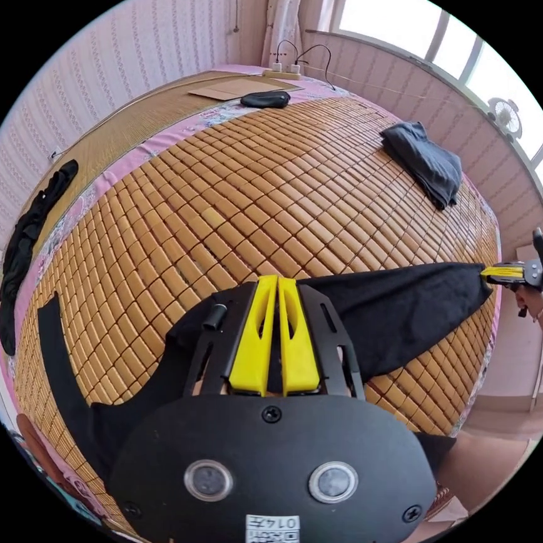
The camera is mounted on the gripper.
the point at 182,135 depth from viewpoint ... 35 cm
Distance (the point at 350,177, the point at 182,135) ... 43 cm
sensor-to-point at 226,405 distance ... 5 cm
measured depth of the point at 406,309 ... 22 cm
